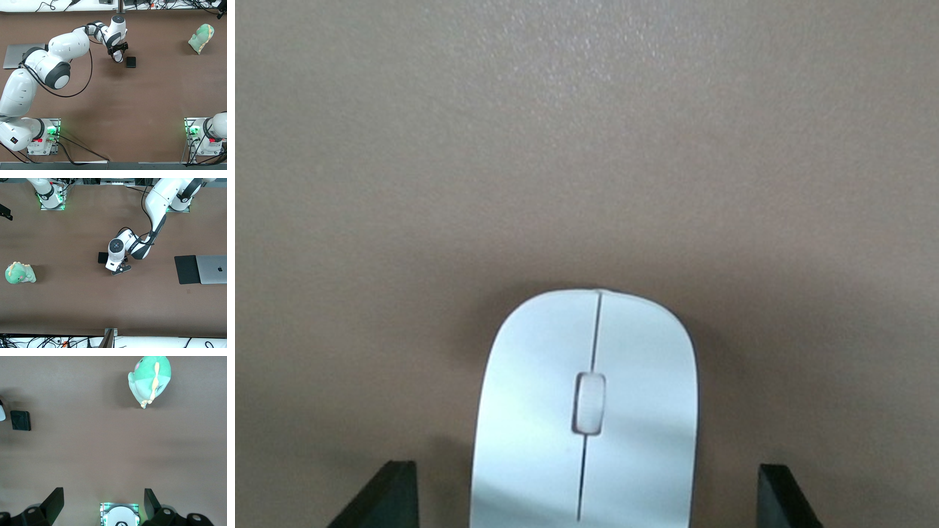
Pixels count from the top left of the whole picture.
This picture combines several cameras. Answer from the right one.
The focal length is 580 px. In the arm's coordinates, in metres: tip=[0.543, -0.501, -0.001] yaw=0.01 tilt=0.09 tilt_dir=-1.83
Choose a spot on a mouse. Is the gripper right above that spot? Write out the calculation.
Mouse: at (587, 454)
Where the gripper would land: (589, 476)
Offset right in the image ≈ 0.001 m
Offset up in the image ≈ 0.014 m
Image right, in the arm's axes = (cos(yaw), sin(yaw)) = (cos(0.01), sin(0.01)) = (1.000, 0.010)
Image up, in the arm's axes = (-sin(yaw), cos(yaw)) = (-0.010, 1.000)
Move = offset right * image right + offset up * image up = 0.001 * (1.000, 0.010) + 0.014 * (-0.010, 1.000) = (0.001, 0.014) m
Goal = tip + move = (0.543, -0.501) + (0.001, 0.014) = (0.544, -0.487) m
Distance to move = sqrt(0.001^2 + 0.014^2) = 0.014 m
Lined up (within 0.02 m)? 0.014 < 0.02, so yes
